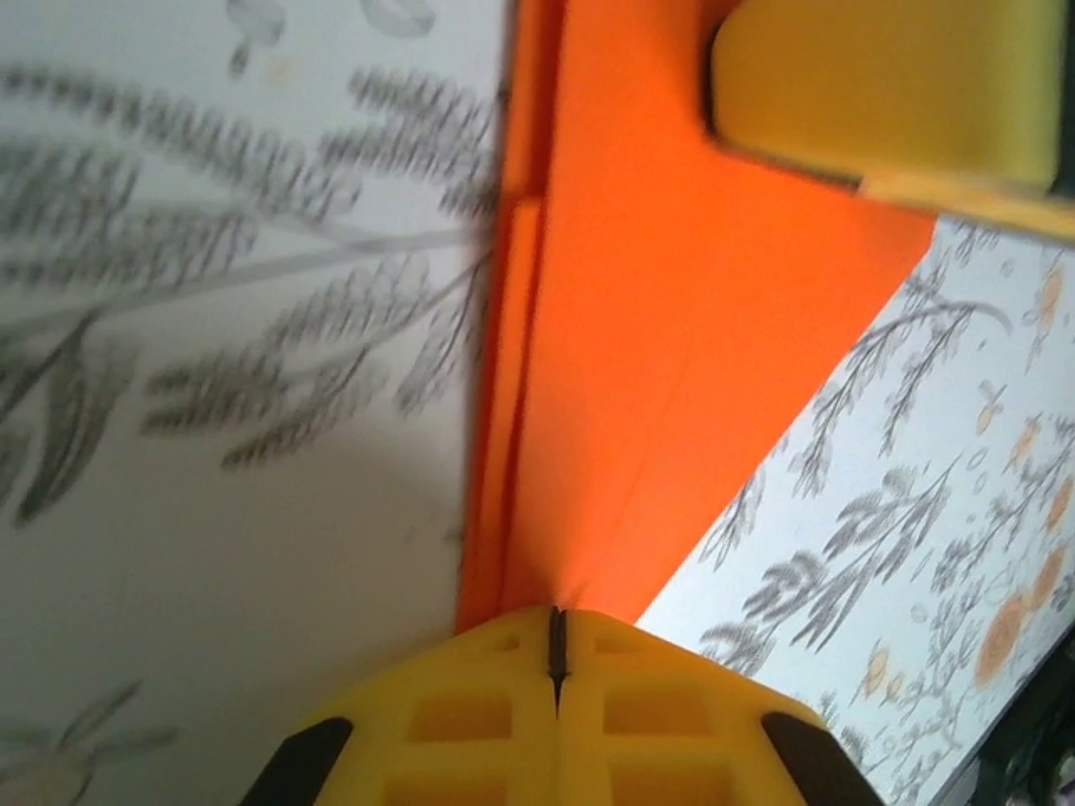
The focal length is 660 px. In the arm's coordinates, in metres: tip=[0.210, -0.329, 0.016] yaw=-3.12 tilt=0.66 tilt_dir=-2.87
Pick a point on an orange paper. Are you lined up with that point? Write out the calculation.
Orange paper: at (684, 289)
Where the gripper would land if it went straight down: (543, 633)
Gap right in the picture ≈ 0.024 m
Gap up in the picture ≈ 0.048 m
Picture right, in the arm's axes = (cos(yaw), sin(yaw)) = (cos(-3.12), sin(-3.12)) = (-1.000, -0.022)
Picture up, in the arm's axes = (-sin(yaw), cos(yaw)) = (0.022, -1.000)
Move = gap right * picture right + gap up * picture up = 0.024 * (-1.000, -0.022) + 0.048 * (0.022, -1.000) = (-0.023, -0.049) m
New position = tip + move = (0.210, -0.329) + (-0.023, -0.049) = (0.187, -0.378) m
Distance to move = sqrt((-0.023)^2 + (-0.049)^2) = 0.054 m
Lined up (within 0.02 m)? 0.054 >= 0.02, so no
